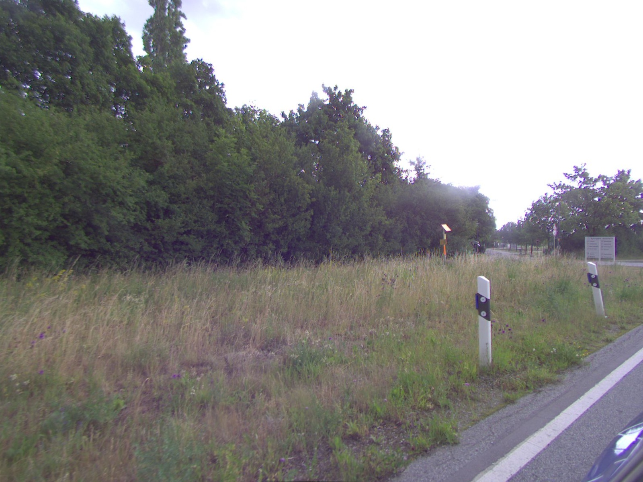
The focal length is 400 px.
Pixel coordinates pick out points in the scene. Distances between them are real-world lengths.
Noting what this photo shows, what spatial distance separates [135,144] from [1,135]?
3432 mm

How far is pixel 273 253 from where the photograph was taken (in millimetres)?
15599

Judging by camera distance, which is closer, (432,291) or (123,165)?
(432,291)

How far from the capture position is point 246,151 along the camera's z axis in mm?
13708

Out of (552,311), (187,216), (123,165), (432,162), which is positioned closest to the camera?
(552,311)

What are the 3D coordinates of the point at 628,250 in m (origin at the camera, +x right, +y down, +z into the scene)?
(34.09, 1.00, 45.40)

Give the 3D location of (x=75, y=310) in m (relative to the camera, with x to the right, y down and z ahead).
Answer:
(-4.25, 1.16, 6.78)

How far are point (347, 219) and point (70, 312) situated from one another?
12997 mm

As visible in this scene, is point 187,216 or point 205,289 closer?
point 205,289

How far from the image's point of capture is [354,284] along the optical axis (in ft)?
35.3

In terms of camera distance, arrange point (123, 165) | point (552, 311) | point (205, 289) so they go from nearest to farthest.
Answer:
1. point (552, 311)
2. point (205, 289)
3. point (123, 165)

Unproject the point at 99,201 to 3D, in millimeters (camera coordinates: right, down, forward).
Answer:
(-6023, -1039, 10659)

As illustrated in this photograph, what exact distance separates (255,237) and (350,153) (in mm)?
5083

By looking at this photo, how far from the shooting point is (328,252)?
17877mm

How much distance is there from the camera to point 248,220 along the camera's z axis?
15.0 meters

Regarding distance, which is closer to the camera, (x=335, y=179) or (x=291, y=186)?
(x=291, y=186)

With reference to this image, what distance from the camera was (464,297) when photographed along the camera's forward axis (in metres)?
9.41

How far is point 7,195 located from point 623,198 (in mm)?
49433

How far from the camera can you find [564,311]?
765 cm

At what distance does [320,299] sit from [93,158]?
6.67 m

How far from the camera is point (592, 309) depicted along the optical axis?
25.6 ft

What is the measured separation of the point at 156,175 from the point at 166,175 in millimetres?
740

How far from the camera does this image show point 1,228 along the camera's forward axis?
9575 mm
